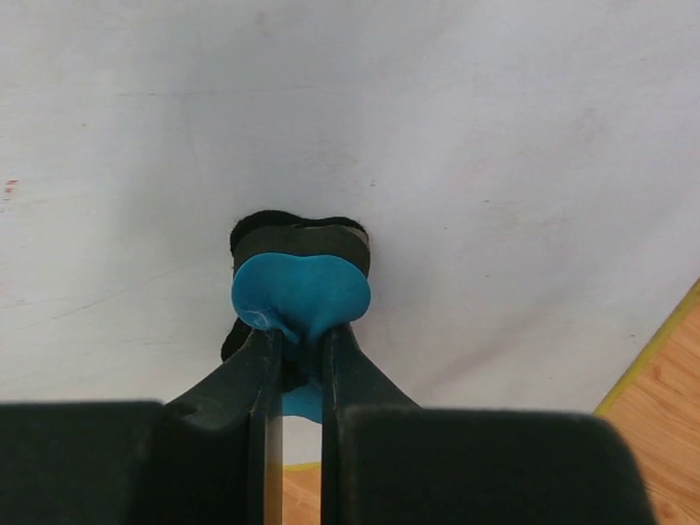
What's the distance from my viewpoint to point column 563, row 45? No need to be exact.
4 inches
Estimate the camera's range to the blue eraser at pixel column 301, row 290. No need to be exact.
5 inches
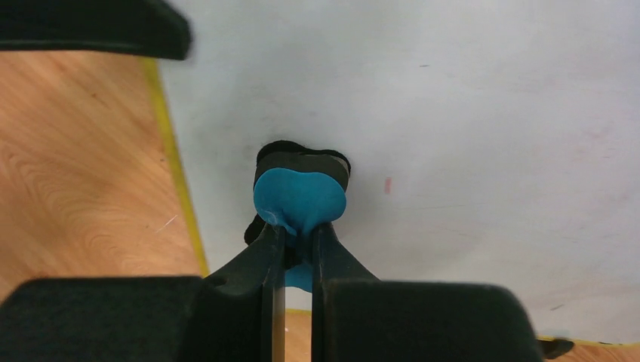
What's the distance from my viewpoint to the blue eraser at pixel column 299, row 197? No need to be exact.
5 inches
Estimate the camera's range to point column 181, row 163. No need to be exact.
6 inches
